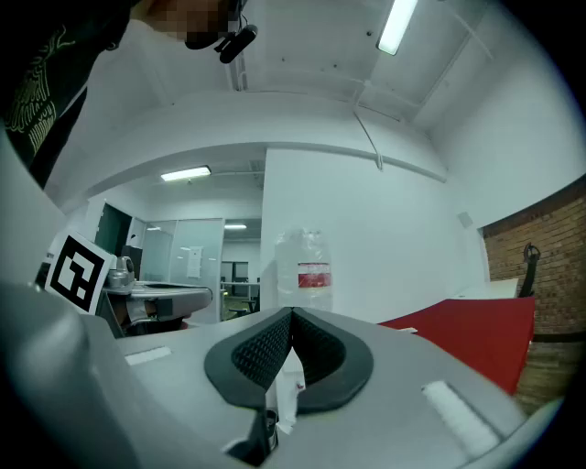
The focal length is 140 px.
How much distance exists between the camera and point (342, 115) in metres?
1.14

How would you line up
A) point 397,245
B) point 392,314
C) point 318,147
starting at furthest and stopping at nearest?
point 318,147 > point 397,245 > point 392,314

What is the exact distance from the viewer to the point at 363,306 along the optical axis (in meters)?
0.73

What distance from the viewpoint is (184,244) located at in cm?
254.0

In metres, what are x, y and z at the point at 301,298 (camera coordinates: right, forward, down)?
(0.028, 0.495, 0.236)

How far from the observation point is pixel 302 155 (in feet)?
3.26

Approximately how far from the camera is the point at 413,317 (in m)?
0.65

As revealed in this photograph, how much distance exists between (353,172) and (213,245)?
8.994ft

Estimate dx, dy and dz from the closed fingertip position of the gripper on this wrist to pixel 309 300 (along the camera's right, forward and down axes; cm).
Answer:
(6.3, 38.2, 19.2)

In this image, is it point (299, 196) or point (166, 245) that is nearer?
point (299, 196)

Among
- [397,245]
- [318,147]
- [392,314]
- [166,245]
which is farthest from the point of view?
[166,245]

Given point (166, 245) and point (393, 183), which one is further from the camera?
point (166, 245)

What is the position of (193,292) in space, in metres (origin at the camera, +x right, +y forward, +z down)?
(-0.124, 0.141, 0.070)

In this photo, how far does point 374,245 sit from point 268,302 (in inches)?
29.90

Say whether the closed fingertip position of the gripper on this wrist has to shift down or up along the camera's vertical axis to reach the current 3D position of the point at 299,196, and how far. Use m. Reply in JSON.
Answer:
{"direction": "up", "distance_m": 0.314}

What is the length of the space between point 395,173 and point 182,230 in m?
3.77

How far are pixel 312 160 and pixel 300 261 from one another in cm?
82.8

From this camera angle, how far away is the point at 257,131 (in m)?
0.98

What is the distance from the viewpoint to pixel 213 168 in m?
2.28

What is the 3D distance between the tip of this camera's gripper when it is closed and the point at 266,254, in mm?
705

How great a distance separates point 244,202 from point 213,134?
1.79 m

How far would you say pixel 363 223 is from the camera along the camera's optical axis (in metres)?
0.88

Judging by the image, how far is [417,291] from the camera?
773mm

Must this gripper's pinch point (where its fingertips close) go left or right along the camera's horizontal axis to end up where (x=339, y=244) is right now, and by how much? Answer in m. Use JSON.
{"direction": "right", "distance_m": 0.286}

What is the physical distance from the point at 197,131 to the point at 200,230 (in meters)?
2.19

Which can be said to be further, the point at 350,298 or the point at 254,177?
the point at 254,177

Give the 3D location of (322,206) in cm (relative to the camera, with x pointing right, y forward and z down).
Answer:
(18.9, 89.1, -19.2)
